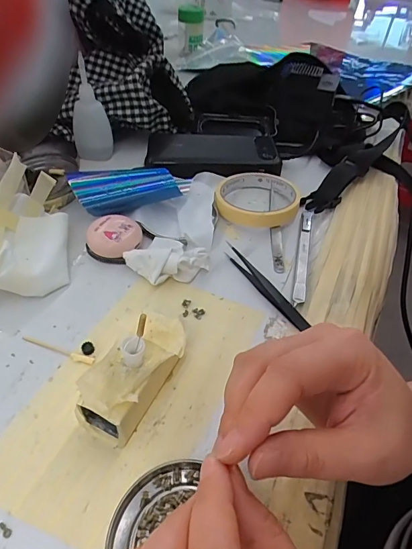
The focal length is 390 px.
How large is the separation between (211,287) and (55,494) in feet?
0.61

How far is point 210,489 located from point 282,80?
0.53 metres

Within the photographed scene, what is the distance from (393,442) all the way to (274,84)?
49.2 centimetres

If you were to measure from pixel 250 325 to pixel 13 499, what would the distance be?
7.51 inches

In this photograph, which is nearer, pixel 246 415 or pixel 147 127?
pixel 246 415

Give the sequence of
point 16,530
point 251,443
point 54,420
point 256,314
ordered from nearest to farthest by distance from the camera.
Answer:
point 251,443 → point 16,530 → point 54,420 → point 256,314

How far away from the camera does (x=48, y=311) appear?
30.7 cm

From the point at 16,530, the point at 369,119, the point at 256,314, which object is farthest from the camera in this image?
the point at 369,119

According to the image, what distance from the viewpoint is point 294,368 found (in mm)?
163

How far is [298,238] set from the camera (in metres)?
0.39

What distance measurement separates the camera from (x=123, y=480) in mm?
224

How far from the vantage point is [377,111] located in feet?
1.80

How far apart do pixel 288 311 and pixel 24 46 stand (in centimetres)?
46.3

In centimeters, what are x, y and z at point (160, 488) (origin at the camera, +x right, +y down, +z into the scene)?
(-2.6, 12.2, 22.0)

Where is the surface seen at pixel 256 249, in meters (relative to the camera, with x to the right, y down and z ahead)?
(0.049, -0.024, 0.370)

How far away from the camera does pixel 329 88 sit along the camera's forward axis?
548mm

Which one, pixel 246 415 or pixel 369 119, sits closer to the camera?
pixel 246 415

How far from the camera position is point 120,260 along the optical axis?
1.127 ft

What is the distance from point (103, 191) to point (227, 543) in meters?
0.31

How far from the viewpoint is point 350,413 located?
0.592 ft

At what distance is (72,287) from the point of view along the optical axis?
0.33 metres

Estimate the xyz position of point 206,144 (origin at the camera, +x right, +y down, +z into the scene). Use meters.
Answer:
(0.000, -0.157, 0.466)

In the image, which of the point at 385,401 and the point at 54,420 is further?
the point at 54,420
